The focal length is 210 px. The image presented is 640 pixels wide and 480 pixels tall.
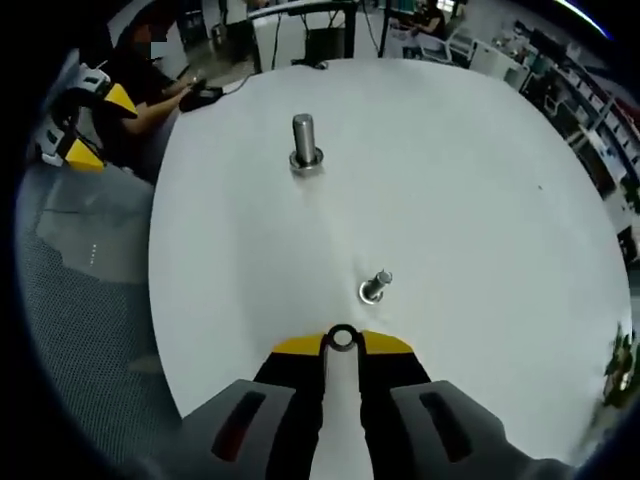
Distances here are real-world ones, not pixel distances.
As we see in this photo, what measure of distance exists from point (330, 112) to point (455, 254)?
253 mm

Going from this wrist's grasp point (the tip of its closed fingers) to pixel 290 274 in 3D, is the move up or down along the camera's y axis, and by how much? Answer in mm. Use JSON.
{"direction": "up", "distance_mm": 25}

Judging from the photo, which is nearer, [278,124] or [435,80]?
[278,124]

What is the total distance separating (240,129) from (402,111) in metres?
0.251

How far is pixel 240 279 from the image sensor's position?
17.4 cm

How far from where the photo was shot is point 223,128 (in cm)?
26.7

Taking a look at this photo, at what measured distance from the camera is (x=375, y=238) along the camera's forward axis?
0.190 meters

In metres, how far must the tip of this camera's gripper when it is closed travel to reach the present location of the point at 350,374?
0.055

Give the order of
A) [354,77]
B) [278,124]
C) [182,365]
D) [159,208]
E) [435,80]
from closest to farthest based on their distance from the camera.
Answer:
[182,365] < [159,208] < [278,124] < [354,77] < [435,80]

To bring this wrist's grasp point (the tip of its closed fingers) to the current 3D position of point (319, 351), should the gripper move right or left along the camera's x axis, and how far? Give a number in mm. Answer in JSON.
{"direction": "left", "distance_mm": 18}

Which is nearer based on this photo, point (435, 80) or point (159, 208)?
point (159, 208)

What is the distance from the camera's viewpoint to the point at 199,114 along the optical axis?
29.8cm

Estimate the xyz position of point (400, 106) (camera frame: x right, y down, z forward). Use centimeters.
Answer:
(10.8, -21.6, 28.5)

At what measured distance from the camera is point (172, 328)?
5.91 inches

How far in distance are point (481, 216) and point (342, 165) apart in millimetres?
173

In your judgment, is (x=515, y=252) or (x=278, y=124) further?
(x=278, y=124)

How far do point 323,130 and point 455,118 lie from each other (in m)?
0.240

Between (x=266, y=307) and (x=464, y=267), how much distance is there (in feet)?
0.614

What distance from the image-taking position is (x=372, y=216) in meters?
0.199

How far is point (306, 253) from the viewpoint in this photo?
185 millimetres

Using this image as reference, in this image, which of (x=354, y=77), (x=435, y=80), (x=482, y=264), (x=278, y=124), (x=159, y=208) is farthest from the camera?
(x=435, y=80)

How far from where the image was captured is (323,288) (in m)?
0.172

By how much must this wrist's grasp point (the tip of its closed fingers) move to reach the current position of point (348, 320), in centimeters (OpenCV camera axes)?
(0.0, 1.1, 3.3)

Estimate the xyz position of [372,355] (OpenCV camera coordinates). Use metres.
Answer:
(0.016, 0.051, 0.080)

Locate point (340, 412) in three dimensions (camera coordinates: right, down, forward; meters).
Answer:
(0.005, 0.141, 0.128)

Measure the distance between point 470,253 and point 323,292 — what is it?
151mm

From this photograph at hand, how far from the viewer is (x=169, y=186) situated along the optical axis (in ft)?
0.728
